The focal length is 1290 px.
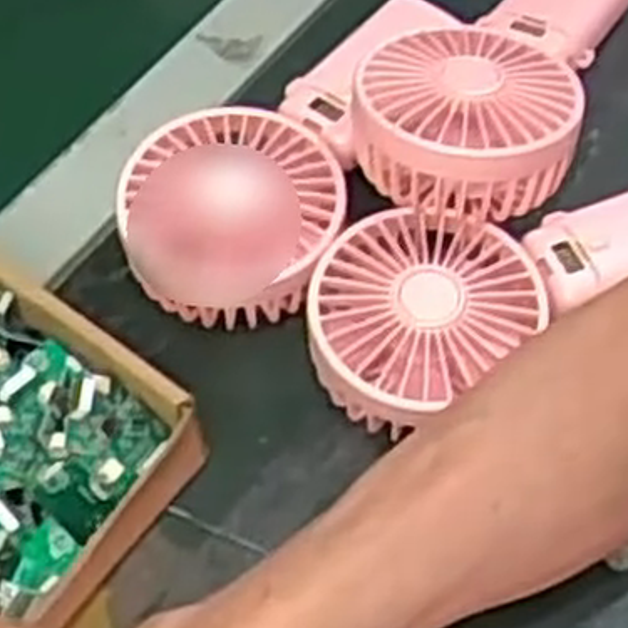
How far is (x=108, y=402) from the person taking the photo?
46.6 cm

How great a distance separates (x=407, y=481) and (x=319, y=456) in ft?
0.334

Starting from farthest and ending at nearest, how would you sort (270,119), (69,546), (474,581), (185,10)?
1. (185,10)
2. (270,119)
3. (69,546)
4. (474,581)

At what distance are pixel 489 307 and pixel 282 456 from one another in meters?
0.097

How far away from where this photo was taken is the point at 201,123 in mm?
525

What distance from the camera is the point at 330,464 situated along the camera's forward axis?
19.24 inches

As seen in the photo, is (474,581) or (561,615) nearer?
(474,581)

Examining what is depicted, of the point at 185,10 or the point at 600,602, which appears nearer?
the point at 600,602

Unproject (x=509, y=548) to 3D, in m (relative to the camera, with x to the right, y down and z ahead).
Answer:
(0.060, 0.071, 0.398)

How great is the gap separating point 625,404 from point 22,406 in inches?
8.24

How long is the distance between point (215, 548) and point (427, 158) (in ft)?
0.529

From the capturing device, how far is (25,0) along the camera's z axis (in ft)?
2.833

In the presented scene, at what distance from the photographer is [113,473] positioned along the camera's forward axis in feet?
1.485

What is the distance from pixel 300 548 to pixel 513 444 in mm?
72

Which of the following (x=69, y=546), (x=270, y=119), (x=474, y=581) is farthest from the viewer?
(x=270, y=119)

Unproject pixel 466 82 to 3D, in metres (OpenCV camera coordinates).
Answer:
(0.058, -0.087, 0.481)

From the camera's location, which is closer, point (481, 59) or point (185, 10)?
point (481, 59)

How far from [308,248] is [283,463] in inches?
3.19

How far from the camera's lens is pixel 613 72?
0.599 m

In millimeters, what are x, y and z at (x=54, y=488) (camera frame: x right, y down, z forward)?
(-88, 59, 449)

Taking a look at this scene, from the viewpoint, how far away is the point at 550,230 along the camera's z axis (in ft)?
1.632

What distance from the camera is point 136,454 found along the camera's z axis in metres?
0.460

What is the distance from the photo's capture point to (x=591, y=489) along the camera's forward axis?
407 millimetres
